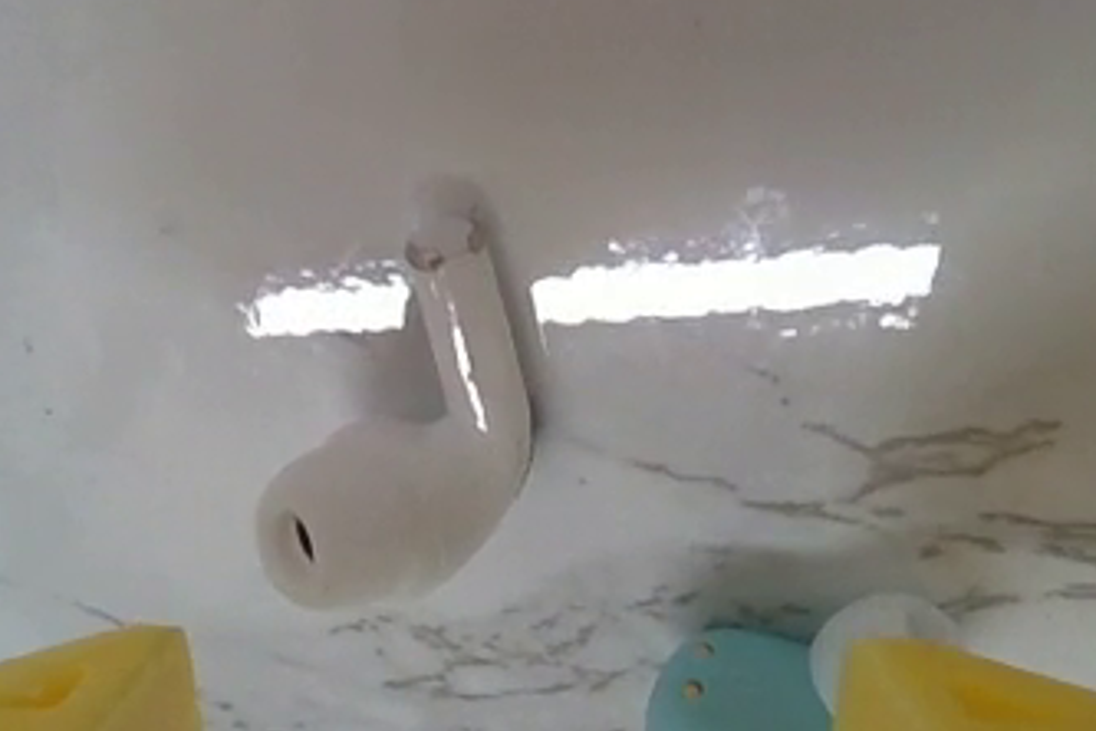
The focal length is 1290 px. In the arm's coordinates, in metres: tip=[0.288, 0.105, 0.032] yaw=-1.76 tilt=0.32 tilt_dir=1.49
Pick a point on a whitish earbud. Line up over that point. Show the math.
Whitish earbud: at (390, 505)
Going straight down, the gripper lands at: (600, 493)
Offset right in the image ≈ -0.014 m
Offset up in the image ≈ 0.009 m
Image right, in the arm's axes = (cos(yaw), sin(yaw)) = (cos(-1.76), sin(-1.76)) = (-0.188, -0.982)
Image up, in the arm's axes = (-sin(yaw), cos(yaw)) = (0.982, -0.188)
Move = offset right × image right + offset up × image up = -0.014 × (-0.188, -0.982) + 0.009 × (0.982, -0.188) = (0.011, 0.012) m
Goal = tip + move = (0.288, 0.105) + (0.011, 0.012) = (0.299, 0.117) m
Distance to move = √(0.011² + 0.012²) = 0.016 m
Lined up to begin with (within 0.02 m)? 0.016 < 0.02, so yes
